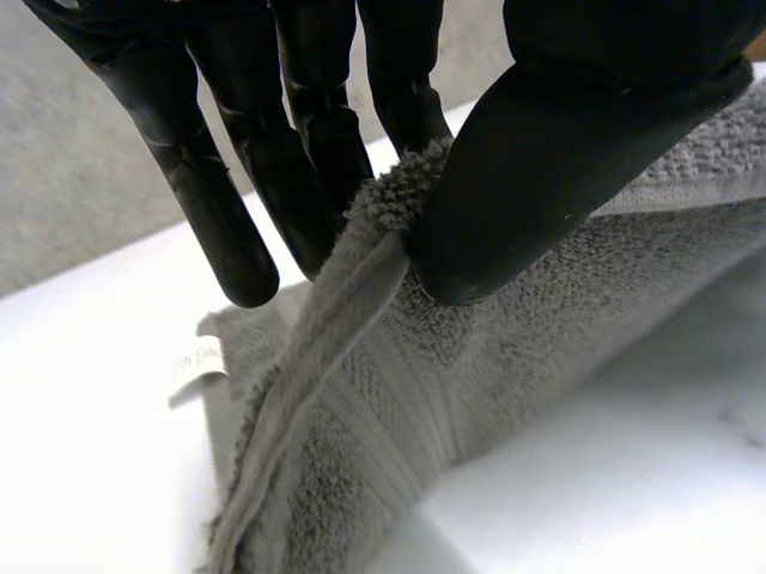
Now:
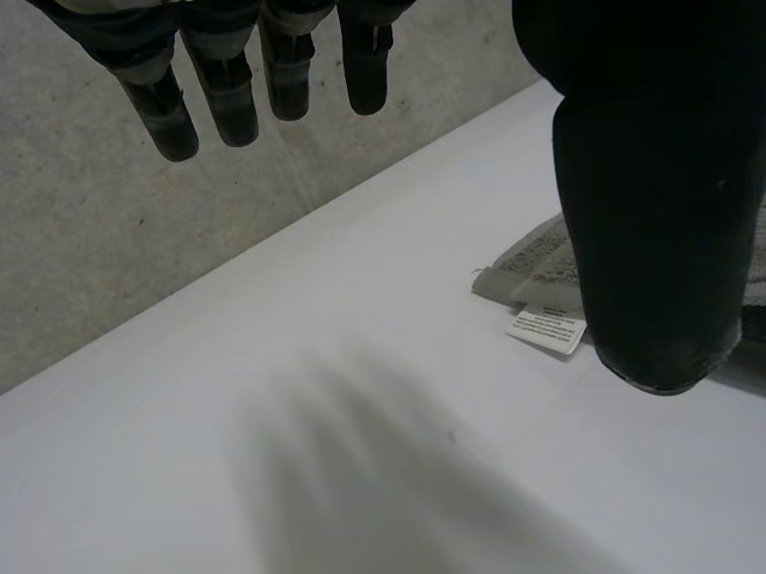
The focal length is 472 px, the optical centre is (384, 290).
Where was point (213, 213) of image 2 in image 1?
[157, 180]
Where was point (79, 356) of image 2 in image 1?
[4, 305]
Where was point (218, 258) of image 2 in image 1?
[157, 224]
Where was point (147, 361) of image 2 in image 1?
[78, 318]
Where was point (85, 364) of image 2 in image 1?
[10, 313]
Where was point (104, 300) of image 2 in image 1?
[35, 252]
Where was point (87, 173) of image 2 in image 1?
[29, 124]
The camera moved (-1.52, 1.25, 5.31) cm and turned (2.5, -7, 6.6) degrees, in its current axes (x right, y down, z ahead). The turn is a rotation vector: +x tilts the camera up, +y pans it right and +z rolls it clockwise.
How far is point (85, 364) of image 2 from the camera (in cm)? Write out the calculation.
Same point in image 1: (10, 313)
Lens distortion: small
Corrected for the turn = (10, 313) rotated by (-2.5, 7, -6.6) degrees = (100, 367)
Disparity in x = 100 - 85 = 15 px
Pixels from centre = 100 - 384 = -284 px
Depth = (focal length · move right - pixels from centre · move ahead) / disparity = (472 · (-1.52) - (-284) · 5.31) / 15 = (-717.44 - (-1508.04)) / 15 = 790.6 / 15 = 52.7 cm
